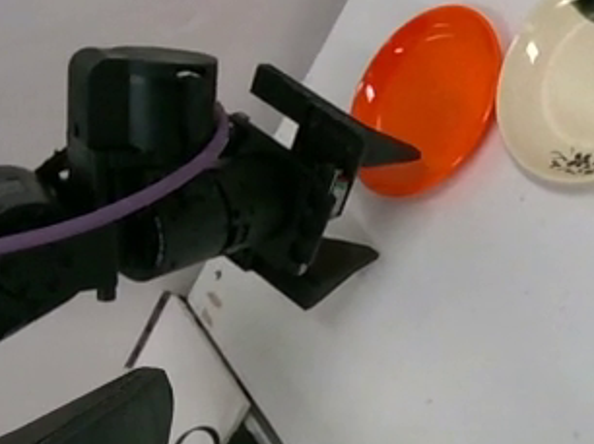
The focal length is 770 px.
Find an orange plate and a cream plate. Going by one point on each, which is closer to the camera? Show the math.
Orange plate: at (428, 90), depth ~ 58.1 cm
Cream plate: at (573, 82), depth ~ 48.9 cm
Comparison: 48.9 < 58.1
Answer: cream plate
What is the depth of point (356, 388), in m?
0.563
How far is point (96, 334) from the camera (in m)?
0.772
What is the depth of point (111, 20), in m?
0.640
